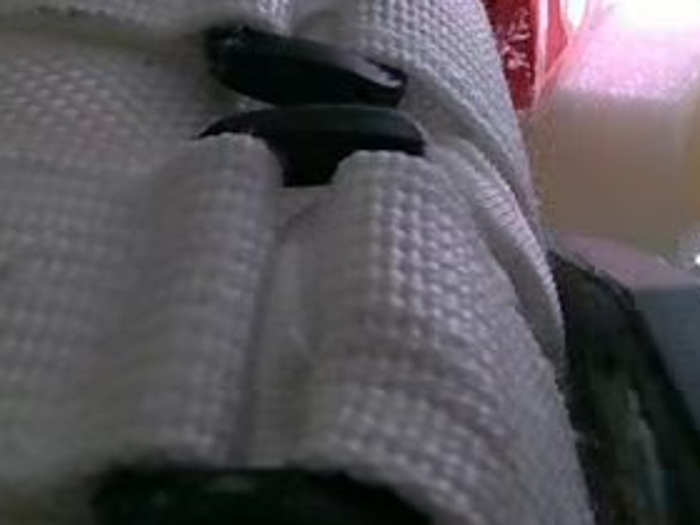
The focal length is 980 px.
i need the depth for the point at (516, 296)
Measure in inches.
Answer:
2.8 in
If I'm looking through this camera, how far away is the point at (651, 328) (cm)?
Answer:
7.5 cm
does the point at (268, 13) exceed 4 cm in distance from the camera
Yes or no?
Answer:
yes
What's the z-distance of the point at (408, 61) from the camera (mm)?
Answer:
79 mm
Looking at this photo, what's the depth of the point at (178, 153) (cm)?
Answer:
7.0 cm
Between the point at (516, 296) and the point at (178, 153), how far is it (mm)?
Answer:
26 mm
